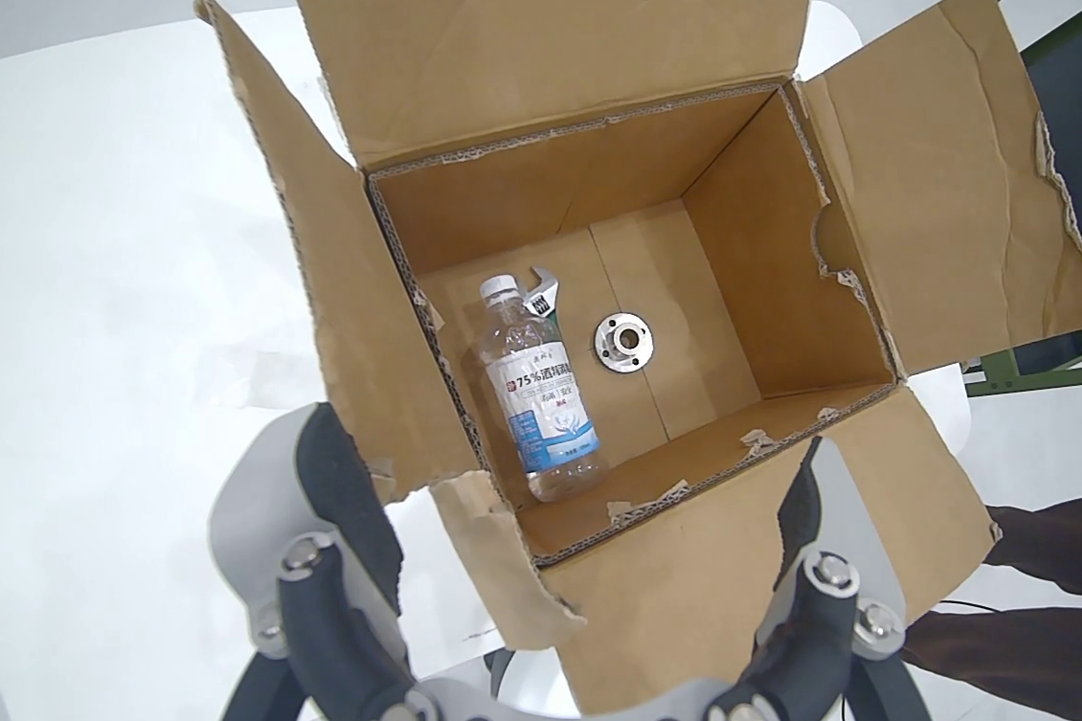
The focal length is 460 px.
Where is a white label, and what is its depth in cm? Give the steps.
Pixel: (537, 388)
Edge pixels: (523, 351), (563, 462)
Span in pixels = √((563 - 523)² + (462 - 351)²) = 118 px
True span ≈ 9.0 cm
Depth = focal length · true span / span in pixels = 460 · 9.0 / 118 = 35.1 cm
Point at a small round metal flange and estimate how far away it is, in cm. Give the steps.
Pixel: (621, 339)
Edge pixels: (623, 312), (623, 372)
Span in pixels = 372 - 312 = 60 px
True span ≈ 5.5 cm
Depth = focal length · true span / span in pixels = 460 · 5.5 / 60 = 42.2 cm
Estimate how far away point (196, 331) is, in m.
0.345
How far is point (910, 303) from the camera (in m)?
0.307
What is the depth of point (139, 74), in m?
0.338
